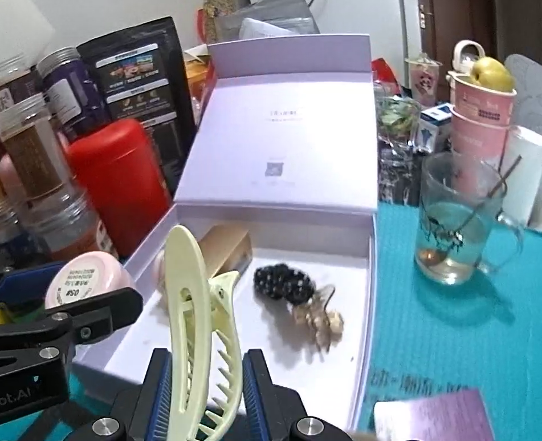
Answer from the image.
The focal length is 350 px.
Compute the depth of point x=175, y=431 in camera coordinates.
87 mm
Estimate depth: point x=5, y=1.
312 mm
Please report how much more distance separates the camera from point x=479, y=118 than from point x=329, y=288.
73 mm
Can you tell how far point x=102, y=169 is from the camera?
346 mm
how far is it point x=329, y=288 to point x=479, y=118
283 mm
I need to know which of point x=90, y=352 and point x=143, y=250 is farther from the camera.
Point x=143, y=250
